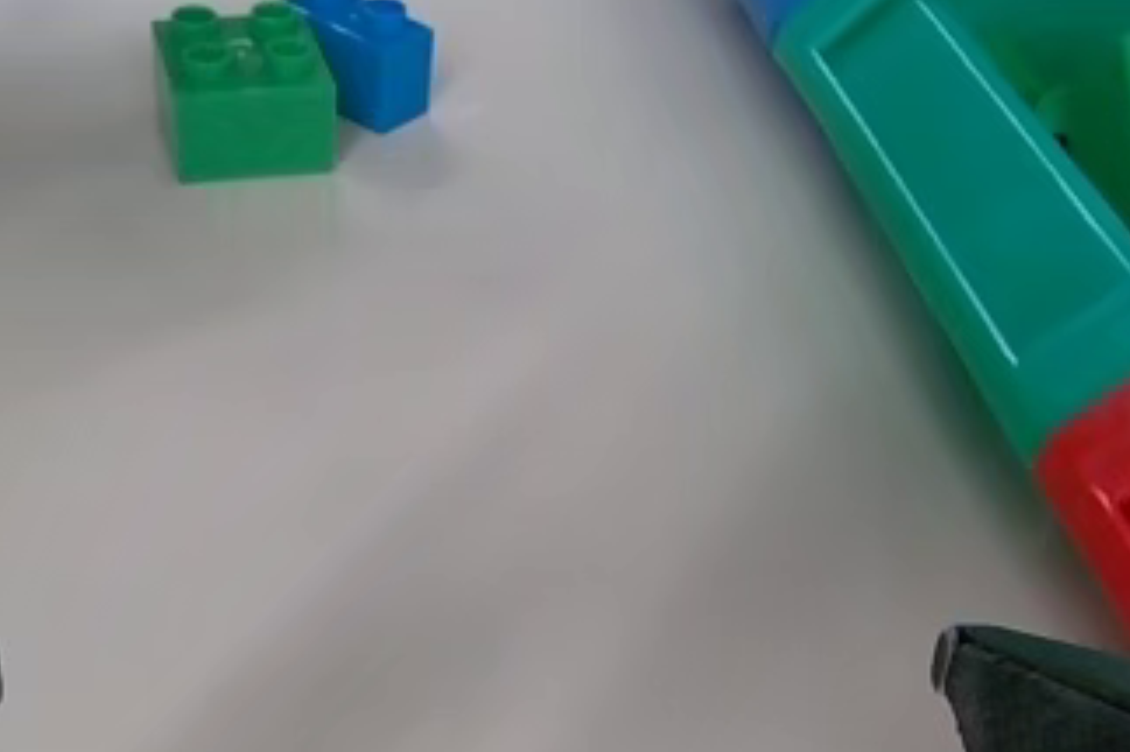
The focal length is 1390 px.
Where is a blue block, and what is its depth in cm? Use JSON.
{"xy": [372, 40], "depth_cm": 27.7}
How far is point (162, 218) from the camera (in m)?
0.26
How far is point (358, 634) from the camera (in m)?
0.20
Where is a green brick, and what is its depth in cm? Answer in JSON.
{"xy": [246, 92], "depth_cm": 25.9}
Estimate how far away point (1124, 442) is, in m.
0.18
